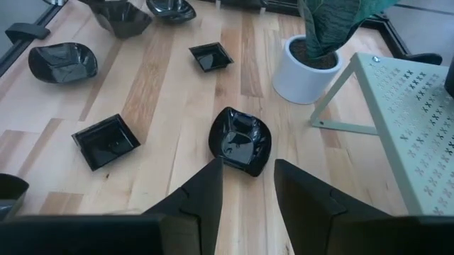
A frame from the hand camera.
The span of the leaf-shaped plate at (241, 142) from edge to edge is 8.5 centimeters.
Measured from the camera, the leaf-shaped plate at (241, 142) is 31.4 centimeters away.
